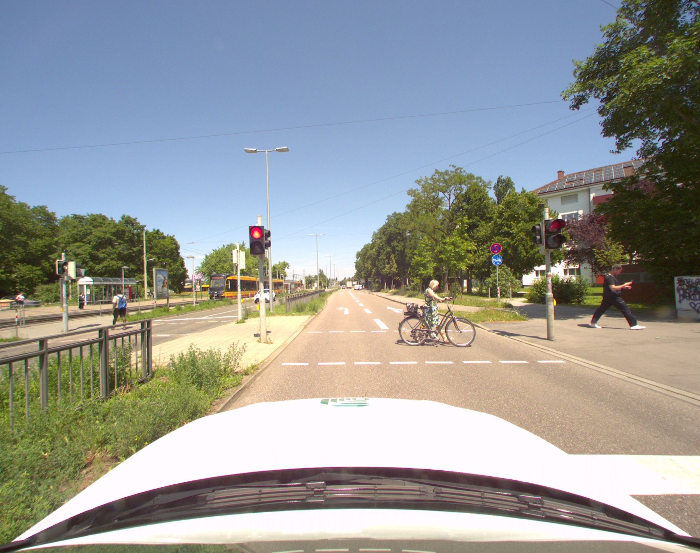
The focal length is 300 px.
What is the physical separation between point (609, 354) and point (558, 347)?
91 cm

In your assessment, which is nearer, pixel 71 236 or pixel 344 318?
pixel 344 318

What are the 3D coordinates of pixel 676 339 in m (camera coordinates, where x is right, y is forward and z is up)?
(7.37, 7.00, -1.40)

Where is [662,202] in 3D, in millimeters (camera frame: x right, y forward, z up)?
(13300, 13359, 3111)

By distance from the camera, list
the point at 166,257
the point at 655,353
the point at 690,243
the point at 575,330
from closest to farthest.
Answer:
the point at 655,353
the point at 575,330
the point at 690,243
the point at 166,257

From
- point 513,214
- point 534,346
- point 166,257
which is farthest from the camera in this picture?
point 166,257

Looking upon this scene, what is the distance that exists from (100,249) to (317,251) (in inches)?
1545

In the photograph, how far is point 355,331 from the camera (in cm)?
965

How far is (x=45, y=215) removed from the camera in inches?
2452

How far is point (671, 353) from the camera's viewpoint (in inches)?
235

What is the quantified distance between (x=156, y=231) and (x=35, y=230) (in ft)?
74.7

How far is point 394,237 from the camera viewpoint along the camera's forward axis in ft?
209

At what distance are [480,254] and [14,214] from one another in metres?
82.8

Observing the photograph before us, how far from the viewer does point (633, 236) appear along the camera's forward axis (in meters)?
13.3

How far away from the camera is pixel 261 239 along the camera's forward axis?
7590mm

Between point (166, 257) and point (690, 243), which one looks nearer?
point (690, 243)

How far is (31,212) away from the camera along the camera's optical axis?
62616mm

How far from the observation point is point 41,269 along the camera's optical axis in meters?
61.7

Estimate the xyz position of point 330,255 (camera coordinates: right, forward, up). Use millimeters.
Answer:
(-4839, 71756, 4998)

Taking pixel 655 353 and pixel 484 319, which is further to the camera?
pixel 484 319

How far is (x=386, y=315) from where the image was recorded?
586 inches

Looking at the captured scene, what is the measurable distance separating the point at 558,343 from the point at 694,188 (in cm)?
1013

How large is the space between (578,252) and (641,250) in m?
22.5
